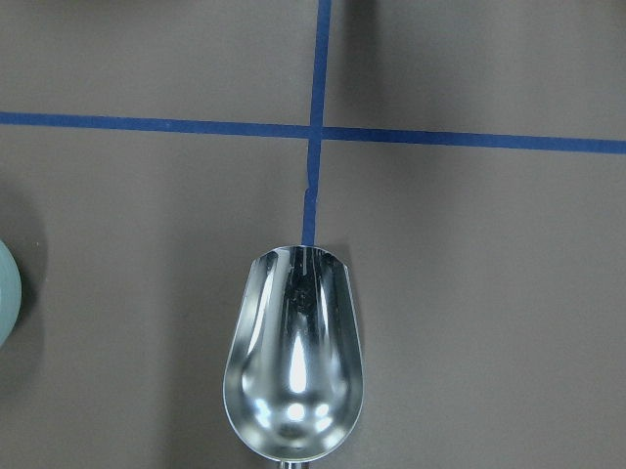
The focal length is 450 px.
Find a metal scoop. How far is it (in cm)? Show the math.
Position in the image: (294, 371)
Edges: (229, 357), (360, 357)
Size in pixels = 360 − 229 = 131 px
Real size ≈ 9.4 cm
Distance = focal length × real size / size in pixels = 450 × 9.4 / 131 = 32.3 cm
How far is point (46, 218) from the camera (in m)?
0.37
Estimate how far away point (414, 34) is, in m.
0.35
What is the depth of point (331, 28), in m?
0.35
